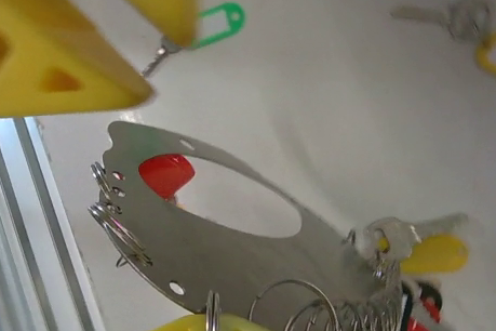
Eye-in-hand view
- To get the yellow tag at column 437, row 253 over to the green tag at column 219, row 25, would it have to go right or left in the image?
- Left.
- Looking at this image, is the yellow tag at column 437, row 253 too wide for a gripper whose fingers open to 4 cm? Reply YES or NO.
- NO.
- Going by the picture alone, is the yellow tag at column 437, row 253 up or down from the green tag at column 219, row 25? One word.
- Down.
